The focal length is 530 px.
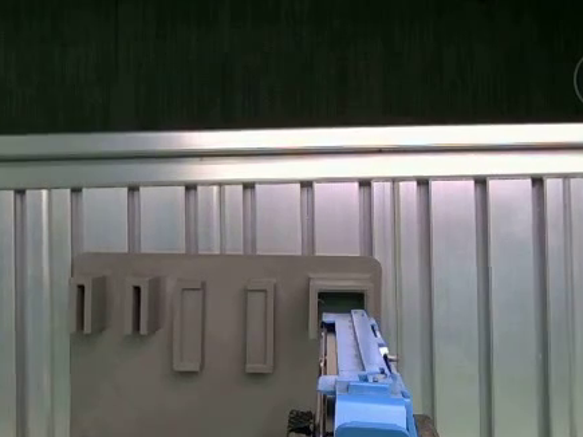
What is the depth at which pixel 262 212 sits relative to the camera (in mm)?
365

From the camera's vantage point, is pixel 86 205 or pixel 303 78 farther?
pixel 303 78

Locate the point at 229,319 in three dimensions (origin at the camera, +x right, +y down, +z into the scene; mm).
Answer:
(-41, 67, 357)

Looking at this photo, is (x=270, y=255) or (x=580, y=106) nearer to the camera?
(x=270, y=255)

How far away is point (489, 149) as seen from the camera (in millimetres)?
356

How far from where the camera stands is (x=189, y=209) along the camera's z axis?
14.49 inches

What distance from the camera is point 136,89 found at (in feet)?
3.97

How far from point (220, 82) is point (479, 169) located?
0.93 metres

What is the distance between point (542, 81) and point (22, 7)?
1195 millimetres

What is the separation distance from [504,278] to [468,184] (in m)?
0.07

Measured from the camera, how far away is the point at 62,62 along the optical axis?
1223 mm

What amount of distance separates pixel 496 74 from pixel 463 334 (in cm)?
96.9

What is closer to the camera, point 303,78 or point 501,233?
point 501,233

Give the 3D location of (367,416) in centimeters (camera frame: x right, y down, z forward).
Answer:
(1.7, 4.3, 11.6)

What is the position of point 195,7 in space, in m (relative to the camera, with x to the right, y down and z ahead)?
(-0.217, -0.477, 1.200)

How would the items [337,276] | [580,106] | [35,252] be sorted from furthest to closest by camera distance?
[580,106] > [35,252] > [337,276]

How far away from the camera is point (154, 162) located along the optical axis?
0.37m

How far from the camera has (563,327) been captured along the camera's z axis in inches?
13.87

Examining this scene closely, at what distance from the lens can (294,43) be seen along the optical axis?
118.7cm

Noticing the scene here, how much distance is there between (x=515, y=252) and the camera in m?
0.35

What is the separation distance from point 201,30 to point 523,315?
104.2cm

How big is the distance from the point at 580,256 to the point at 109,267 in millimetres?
322

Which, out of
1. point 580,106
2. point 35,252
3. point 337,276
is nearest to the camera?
point 337,276
